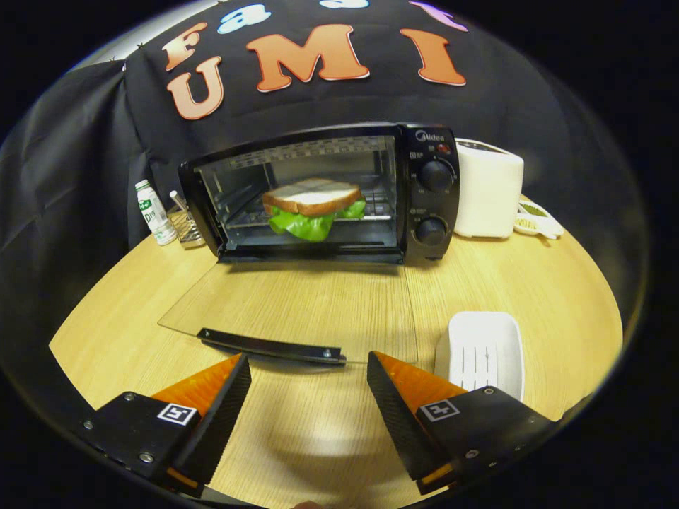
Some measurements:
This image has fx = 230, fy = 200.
Say the depth of the white-bread lettuce sandwich seen at (313, 205). (in cm) Number only. Answer: 22.7
I need the actual distance from the white dish seen at (482, 350) to the surface at (152, 261), not the on-screen one. (in cm) Number only. Answer: 54.6
Who's closer to the camera, the black toaster oven seen at (433, 191) or the white dish seen at (482, 350)? Answer: white dish
Depth-wise, which is further back, the surface at (152, 261) or the surface at (414, 289)? Answer: surface at (152, 261)
Need depth of the surface at (323, 326) from the camera. (in cm) Number only. Answer: 22.0
Tell me which of the surface at (181, 400) and the surface at (334, 249) sits nearer to the lens. Answer: surface at (181, 400)
distance from camera to the surface at (462, 172)? (in cm) Number only. Answer: 26.5
How far is the surface at (275, 223) from me, looking through this camera? (in cm) Number only. Answer: 24.8
